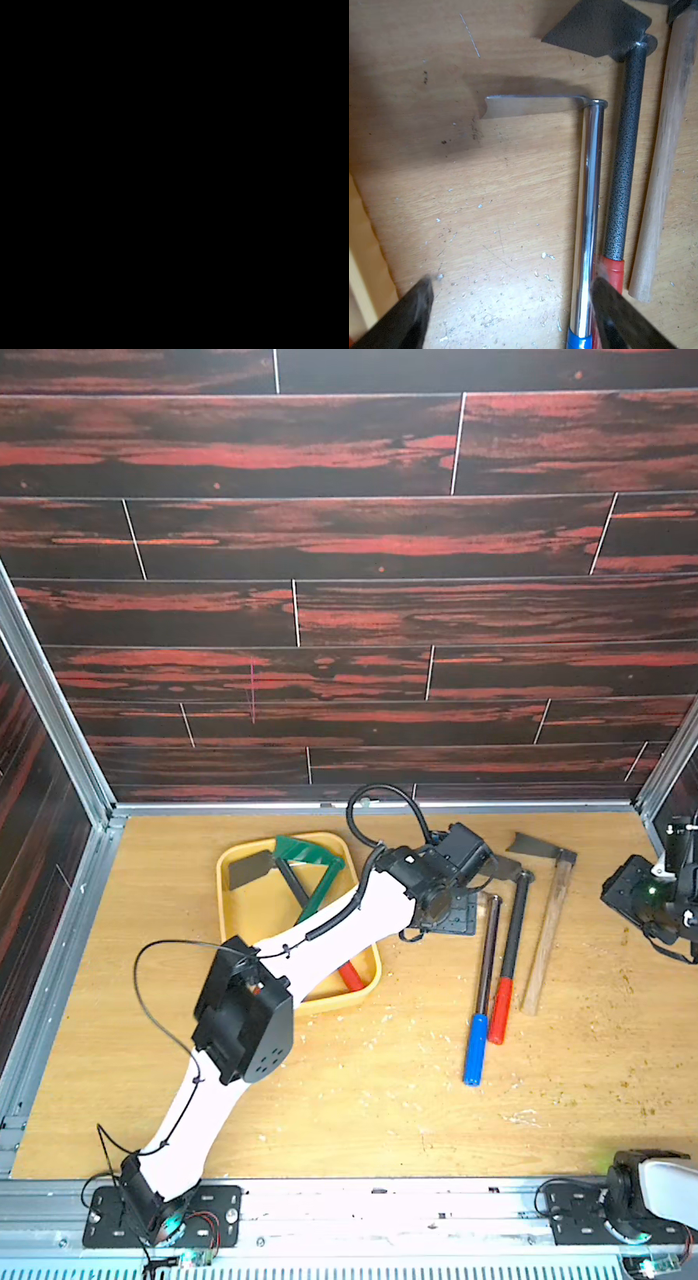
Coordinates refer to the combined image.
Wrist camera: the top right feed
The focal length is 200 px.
<question>How far is the red grip near (x=614, y=273) from the end effector fingertips? Write numbers in words.</question>
<answer>Seventeen centimetres.</answer>
